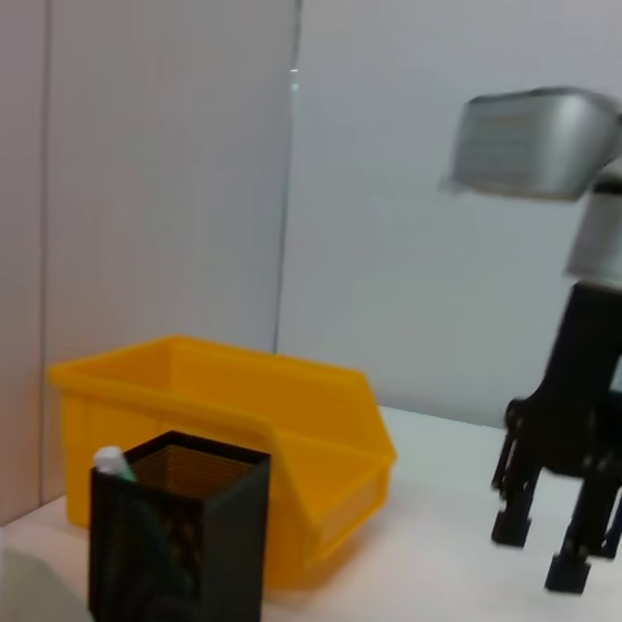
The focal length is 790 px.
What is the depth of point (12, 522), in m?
0.581
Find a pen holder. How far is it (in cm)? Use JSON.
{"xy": [178, 537], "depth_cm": 40.0}
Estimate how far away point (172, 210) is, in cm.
71.3
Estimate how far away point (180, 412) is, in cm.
51.0
